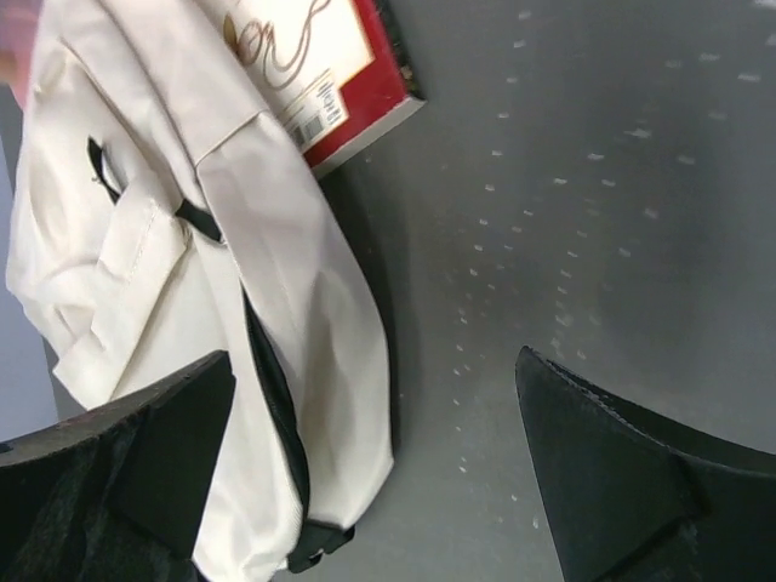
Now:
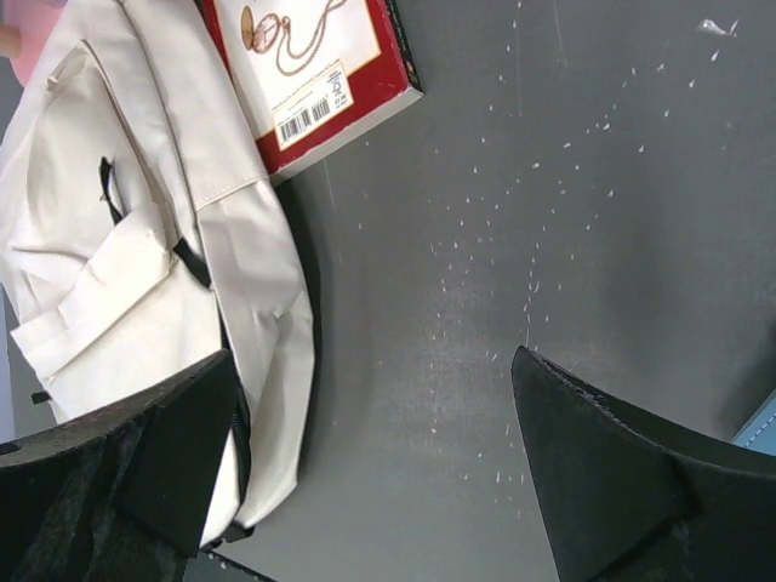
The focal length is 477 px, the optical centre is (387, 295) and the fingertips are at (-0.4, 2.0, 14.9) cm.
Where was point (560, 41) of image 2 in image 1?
[578, 32]
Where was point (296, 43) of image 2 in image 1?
[281, 52]
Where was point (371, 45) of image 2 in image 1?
[361, 51]
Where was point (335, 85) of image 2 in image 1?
[326, 99]
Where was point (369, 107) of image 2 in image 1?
[365, 122]
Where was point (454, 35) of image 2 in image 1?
[453, 33]
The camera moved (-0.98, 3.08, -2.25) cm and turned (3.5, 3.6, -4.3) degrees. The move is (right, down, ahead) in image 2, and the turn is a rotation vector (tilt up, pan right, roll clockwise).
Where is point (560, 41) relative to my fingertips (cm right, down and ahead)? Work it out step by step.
Same point in image 1: (578, 32)
Lens distortion: small
Without the rotation = (578, 32) rotated by (-3.5, -3.6, 4.3) degrees = (556, 87)
Parallax in y = 87 - 41 = 46 px
Pixels from centre = 87 - 295 = -208 px
Depth = (focal length · move down - pixels from centre · move ahead) / parallax = (477 · 3.08 - (-208) · (-2.25)) / 46 = (1469.16 - 468) / 46 = 1001.16 / 46 = 21.8 cm
Right of the camera ≈ 8.0 cm
Down from the camera ≈ -11.8 cm
Offset = (right, down, depth) - fingertips = (8.0, -11.8, 21.8) - (-0.4, 2.0, 14.9) = (8.4, -13.8, 6.9) cm
Between the fingers? no
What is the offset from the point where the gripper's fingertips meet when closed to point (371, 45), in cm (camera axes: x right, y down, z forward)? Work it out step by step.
Same point in image 1: (361, 51)
Lens distortion: small
Without the rotation = (361, 51) rotated by (-3.5, -3.6, 4.3) degrees = (349, 83)
Parallax in y = 83 - 45 = 38 px
Pixels from centre = 83 - 295 = -212 px
Depth = (focal length · move down - pixels from centre · move ahead) / parallax = (477 · 3.08 - (-212) · (-2.25)) / 38 = (1469.16 - 477) / 38 = 992.16 / 38 = 26.1 cm
Right of the camera = (x - centre x) · depth / focal length = (371 - 387) · 26.1 / 477 = -0.9 cm
Down from the camera = (y - centre y) · depth / focal length = (45 - 295) · 26.1 / 477 = -13.7 cm
Offset = (right, down, depth) - fingertips = (-0.9, -13.7, 26.1) - (-0.4, 2.0, 14.9) = (-0.5, -15.7, 11.2) cm
Between the fingers? no
